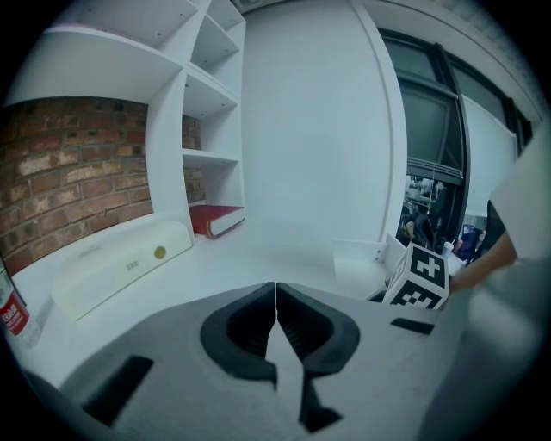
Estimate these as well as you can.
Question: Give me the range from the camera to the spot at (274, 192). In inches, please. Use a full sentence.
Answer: In this image, the depth of the spot at (274, 192) is roughly 33.9 inches.

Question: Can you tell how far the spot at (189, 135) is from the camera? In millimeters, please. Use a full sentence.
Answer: Looking through the camera, the spot at (189, 135) is about 545 millimeters away.

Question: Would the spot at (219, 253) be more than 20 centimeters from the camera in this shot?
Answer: Yes.

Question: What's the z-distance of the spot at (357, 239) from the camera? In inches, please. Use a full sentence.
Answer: The spot at (357, 239) has a depth from the camera of 30.2 inches.

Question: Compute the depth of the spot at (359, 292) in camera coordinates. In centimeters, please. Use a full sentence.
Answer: From the lens, the spot at (359, 292) is about 30.9 centimeters away.

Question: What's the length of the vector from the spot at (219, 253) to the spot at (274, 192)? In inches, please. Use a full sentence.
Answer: The spot at (219, 253) and the spot at (274, 192) sit about 25.2 inches from each other.

